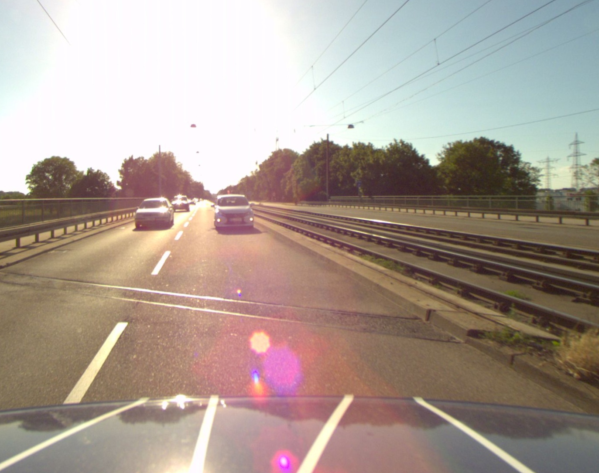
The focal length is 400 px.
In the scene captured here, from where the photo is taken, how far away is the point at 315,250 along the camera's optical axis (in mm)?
10143

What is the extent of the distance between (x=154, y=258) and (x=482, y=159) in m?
74.0

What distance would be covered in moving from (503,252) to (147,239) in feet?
35.8

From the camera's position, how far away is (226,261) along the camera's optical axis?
957 centimetres

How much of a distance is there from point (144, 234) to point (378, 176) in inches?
1740

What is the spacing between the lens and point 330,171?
229 feet

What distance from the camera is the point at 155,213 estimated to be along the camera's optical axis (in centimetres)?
1802

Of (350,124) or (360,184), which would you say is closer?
(350,124)

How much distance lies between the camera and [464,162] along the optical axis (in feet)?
249

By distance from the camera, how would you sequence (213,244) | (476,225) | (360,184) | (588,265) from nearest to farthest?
(588,265), (213,244), (476,225), (360,184)

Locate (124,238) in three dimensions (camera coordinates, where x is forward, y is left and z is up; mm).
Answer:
(14388, 6836, -134)

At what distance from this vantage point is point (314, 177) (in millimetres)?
79971

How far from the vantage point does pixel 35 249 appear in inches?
425

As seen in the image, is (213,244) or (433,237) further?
(433,237)

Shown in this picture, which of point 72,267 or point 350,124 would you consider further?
point 350,124

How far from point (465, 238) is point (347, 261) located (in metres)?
6.54

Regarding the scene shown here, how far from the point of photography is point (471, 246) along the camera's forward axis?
11.1m

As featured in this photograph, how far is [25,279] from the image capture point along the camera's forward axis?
7.44 meters

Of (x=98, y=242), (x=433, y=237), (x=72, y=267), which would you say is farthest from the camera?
(x=433, y=237)

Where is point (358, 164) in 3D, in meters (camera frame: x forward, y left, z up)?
(59.25, -7.81, 10.49)

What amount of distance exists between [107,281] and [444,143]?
80.4m

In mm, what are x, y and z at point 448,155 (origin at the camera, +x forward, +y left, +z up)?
(77303, -25397, 14728)

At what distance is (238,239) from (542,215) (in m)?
16.7
